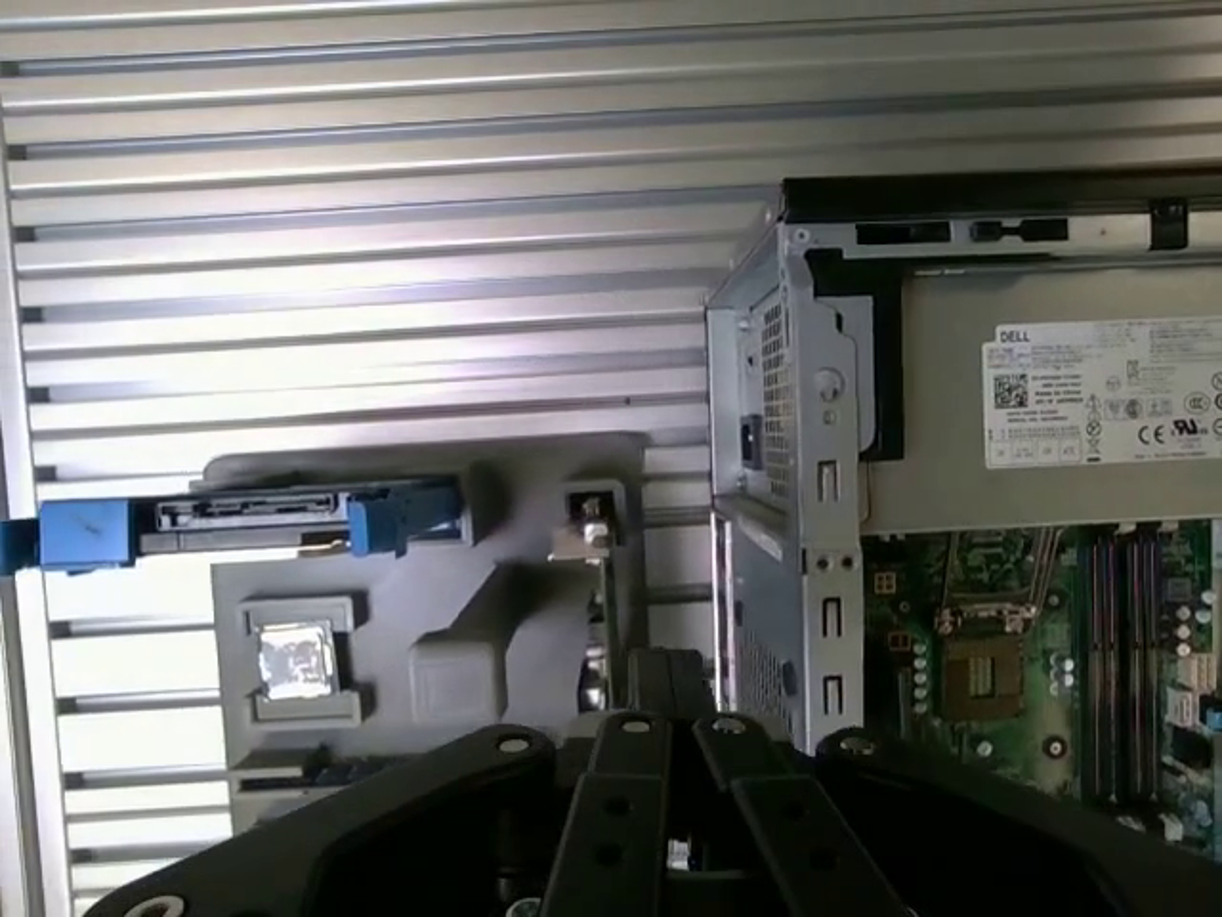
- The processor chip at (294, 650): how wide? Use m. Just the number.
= 0.036
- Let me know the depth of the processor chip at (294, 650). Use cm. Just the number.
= 36.3
